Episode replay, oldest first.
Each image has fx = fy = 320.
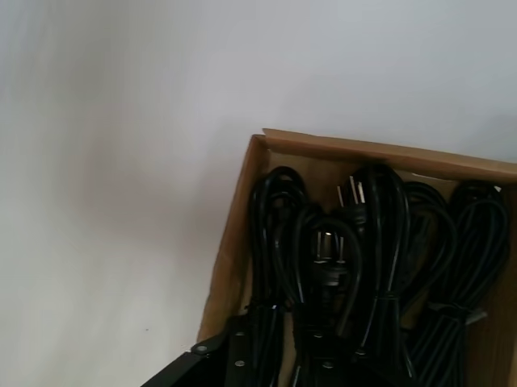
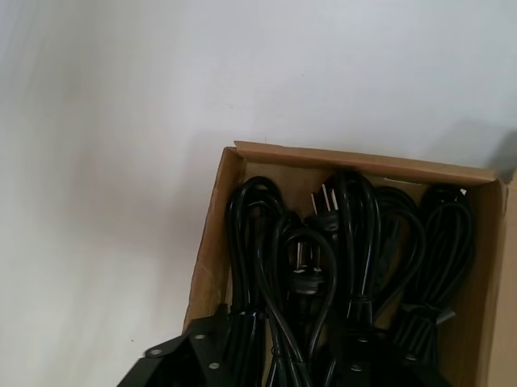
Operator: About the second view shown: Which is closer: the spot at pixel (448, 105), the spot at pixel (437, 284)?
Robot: spot at pixel (437, 284)
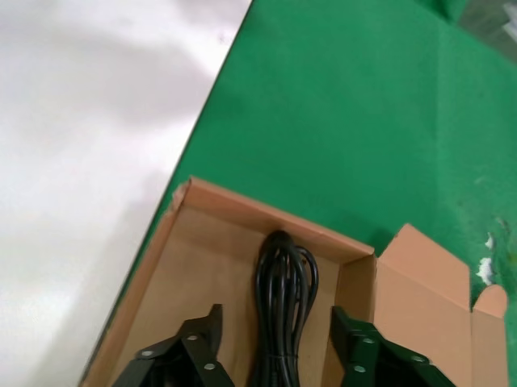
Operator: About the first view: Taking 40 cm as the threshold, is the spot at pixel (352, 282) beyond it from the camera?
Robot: no
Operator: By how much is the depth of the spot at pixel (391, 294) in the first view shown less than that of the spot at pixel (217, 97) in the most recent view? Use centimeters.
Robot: 12.5
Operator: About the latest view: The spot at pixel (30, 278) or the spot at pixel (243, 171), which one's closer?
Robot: spot at pixel (30, 278)
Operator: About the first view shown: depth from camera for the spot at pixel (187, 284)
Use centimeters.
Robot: 27.8
